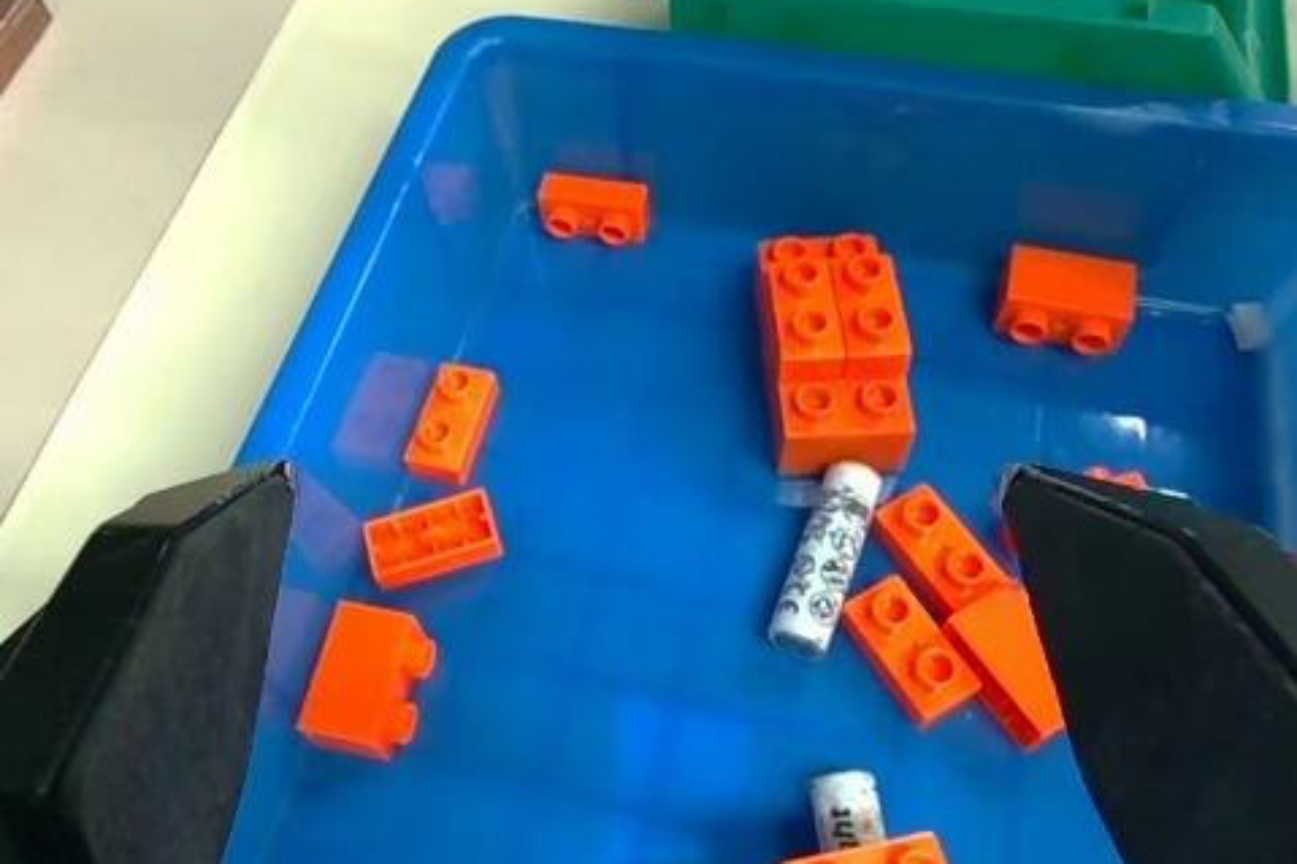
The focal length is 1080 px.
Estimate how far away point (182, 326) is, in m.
0.313
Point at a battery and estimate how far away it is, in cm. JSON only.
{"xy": [813, 597], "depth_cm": 23.6}
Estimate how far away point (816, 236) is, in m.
0.298
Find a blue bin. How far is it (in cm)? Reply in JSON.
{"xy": [613, 751], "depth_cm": 23.5}
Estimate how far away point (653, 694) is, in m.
0.240
